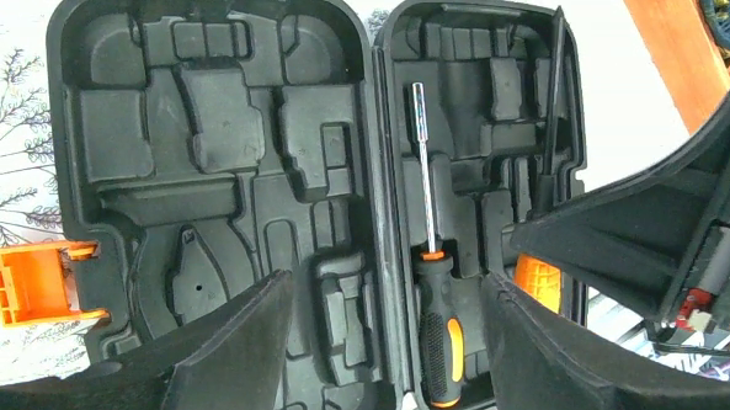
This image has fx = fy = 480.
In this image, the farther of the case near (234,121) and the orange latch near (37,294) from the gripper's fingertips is the orange latch.
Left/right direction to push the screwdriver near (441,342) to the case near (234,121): left.
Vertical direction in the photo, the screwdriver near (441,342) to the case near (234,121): up.
